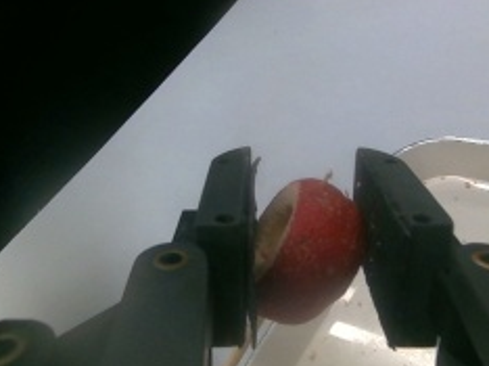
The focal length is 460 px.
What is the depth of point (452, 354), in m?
0.07
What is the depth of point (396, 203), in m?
0.08
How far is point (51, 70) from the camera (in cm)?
62.4
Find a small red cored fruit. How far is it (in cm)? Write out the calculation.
Location: (308, 243)
Edges: (310, 178), (310, 318)
Size in pixels = 318 - 178 = 140 px
Real size ≈ 2.8 cm
Depth = focal length · real size / size in pixels = 460 · 2.8 / 140 = 9.2 cm
